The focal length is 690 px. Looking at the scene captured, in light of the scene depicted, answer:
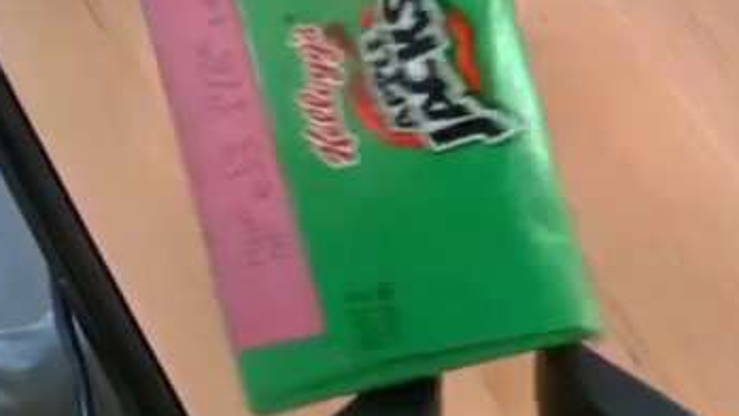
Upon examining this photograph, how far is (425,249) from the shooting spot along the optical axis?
7.6cm

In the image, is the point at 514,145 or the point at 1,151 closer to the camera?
the point at 514,145

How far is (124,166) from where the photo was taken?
250 mm

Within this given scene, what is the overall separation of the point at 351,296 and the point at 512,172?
0.074ft

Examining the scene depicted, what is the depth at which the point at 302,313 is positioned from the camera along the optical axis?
79 millimetres

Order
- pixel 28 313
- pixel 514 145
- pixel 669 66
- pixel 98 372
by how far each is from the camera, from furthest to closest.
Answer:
pixel 28 313
pixel 98 372
pixel 669 66
pixel 514 145

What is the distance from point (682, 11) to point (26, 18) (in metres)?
0.229

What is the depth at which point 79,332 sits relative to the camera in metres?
0.252

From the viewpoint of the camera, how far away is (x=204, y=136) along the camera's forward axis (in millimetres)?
82

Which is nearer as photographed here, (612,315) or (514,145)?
(514,145)

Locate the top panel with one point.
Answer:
(413, 347)

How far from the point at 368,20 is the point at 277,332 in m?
0.036

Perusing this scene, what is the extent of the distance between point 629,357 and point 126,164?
7.02 inches

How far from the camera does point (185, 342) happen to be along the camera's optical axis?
0.237 m

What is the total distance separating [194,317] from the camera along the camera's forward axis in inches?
9.28

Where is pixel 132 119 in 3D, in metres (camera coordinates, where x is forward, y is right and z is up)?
(0.249, -0.082, 0.030)

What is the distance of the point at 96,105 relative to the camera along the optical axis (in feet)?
0.839

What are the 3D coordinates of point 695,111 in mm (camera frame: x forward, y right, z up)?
(177, 86, 26)
